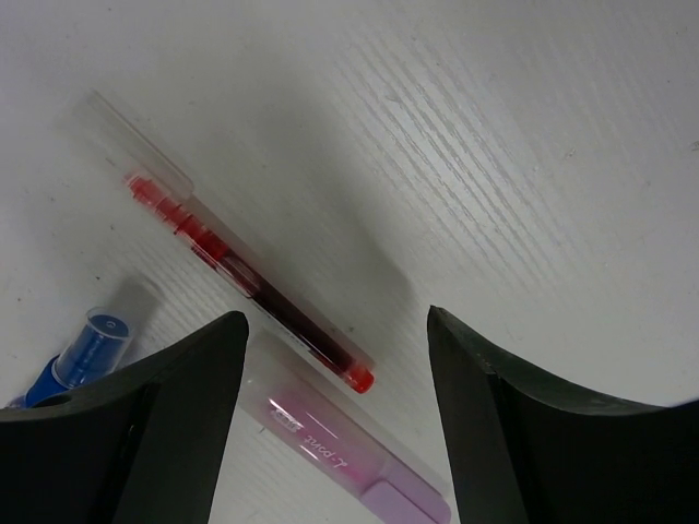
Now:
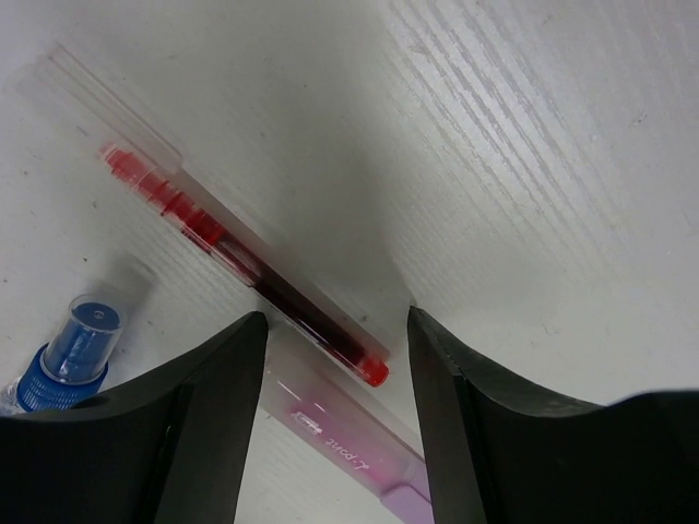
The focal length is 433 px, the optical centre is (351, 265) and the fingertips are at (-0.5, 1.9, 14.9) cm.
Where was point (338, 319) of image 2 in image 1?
[327, 330]
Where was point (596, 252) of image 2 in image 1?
[548, 266]
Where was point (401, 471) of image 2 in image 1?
[378, 467]
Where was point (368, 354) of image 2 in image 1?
[355, 362]
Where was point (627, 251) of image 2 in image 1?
[573, 264]
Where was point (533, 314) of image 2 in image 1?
[499, 323]
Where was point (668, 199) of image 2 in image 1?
[601, 219]
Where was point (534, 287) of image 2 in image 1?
[498, 297]
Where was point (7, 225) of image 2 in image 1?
[29, 246]
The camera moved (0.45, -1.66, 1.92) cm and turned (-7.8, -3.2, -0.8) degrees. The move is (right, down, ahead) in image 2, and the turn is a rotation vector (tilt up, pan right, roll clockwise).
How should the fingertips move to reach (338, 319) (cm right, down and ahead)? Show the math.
Match in image 1: (327, 330)
Lens distortion: small
With the camera's turn undone = (327, 330) rotated by (7.8, 3.2, 0.8) degrees = (351, 270)
Disparity in y = 270 - 319 = -49 px
Pixels from centre = 270 - 265 = 5 px
Depth = (focal length · move down - pixels from centre · move ahead) / disparity = (433 · (-1.66) - 5 · 1.92) / (-49) = (-718.78 - 9.6) / (-49) = -728.38 / (-49) = 14.9 cm
Right of the camera = (x - centre x) · depth / focal length = (338 - 351) · 14.9 / 433 = -0.4 cm
Down from the camera = (y - centre y) · depth / focal length = (319 - 265) · 14.9 / 433 = 1.9 cm
From the fingertips = (right, down, depth) - fingertips = (-0.4, 1.9, 14.9) - (-0.5, 1.9, 14.9) = (0.1, 0.0, 0.0) cm
Between the fingers? yes
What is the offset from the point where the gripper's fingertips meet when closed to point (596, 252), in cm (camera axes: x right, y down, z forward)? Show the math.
Match in image 1: (548, 266)
Lens distortion: small
With the camera's turn undone = (548, 266) rotated by (7.8, 3.2, 0.8) degrees = (580, 209)
Disparity in y = 209 - 252 = -43 px
Pixels from centre = 209 - 265 = -56 px
Depth = (focal length · move down - pixels from centre · move ahead) / disparity = (433 · (-1.66) - (-56) · 1.92) / (-43) = (-718.78 - (-107.52)) / (-43) = -611.26 / (-43) = 14.2 cm
Right of the camera = (x - centre x) · depth / focal length = (596 - 351) · 14.2 / 433 = 8.0 cm
Down from the camera = (y - centre y) · depth / focal length = (252 - 265) · 14.2 / 433 = -0.4 cm
From the fingertips = (right, down, depth) - fingertips = (8.0, -0.4, 14.2) - (-0.5, 1.9, 14.9) = (8.5, -2.3, -0.7) cm
Between the fingers? no
